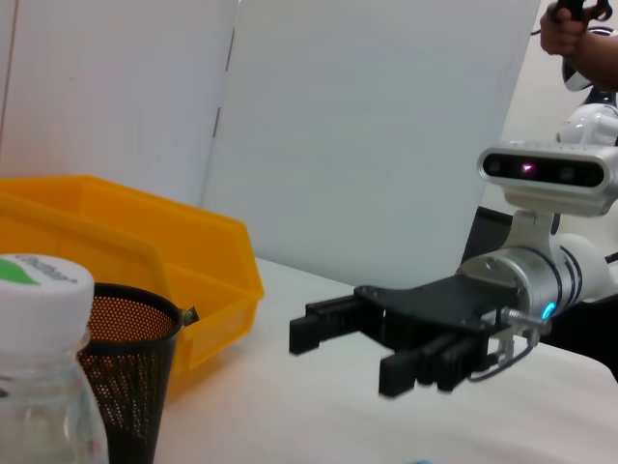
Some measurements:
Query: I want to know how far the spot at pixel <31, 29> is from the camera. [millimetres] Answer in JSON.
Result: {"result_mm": 495}
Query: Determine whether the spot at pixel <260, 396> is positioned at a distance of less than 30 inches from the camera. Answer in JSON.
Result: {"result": true}
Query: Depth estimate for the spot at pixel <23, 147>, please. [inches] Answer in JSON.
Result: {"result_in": 20.7}
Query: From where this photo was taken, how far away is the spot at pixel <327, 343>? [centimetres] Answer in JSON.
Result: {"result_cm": 62.2}
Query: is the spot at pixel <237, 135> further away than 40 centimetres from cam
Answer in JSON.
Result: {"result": true}
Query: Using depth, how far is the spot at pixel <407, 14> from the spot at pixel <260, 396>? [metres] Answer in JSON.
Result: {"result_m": 0.548}
